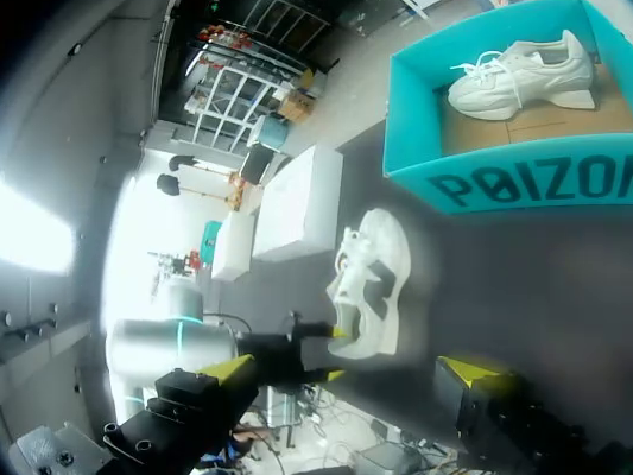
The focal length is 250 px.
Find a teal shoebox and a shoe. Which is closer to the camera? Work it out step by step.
Teal shoebox: pixel (434, 177), depth ≈ 28.6 cm
Shoe: pixel (373, 260), depth ≈ 43.9 cm
Depths: 28.6 < 43.9
Closer to the camera: teal shoebox
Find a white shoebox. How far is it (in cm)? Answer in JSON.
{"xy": [297, 225], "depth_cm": 62.1}
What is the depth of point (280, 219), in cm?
71.8
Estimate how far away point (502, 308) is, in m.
0.31
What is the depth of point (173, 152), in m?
3.55
